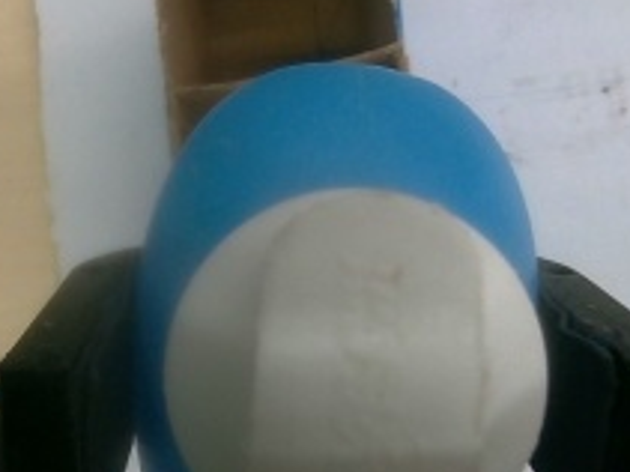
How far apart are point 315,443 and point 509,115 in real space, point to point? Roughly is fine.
400 mm or so.
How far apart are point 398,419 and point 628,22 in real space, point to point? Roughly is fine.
440 mm or so.
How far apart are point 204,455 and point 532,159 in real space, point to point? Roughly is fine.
401 mm or so.
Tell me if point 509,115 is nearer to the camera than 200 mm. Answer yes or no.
No.
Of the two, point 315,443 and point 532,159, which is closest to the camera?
point 315,443
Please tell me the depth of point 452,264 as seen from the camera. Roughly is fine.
It's about 67 mm away.
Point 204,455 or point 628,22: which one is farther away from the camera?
That would be point 628,22.
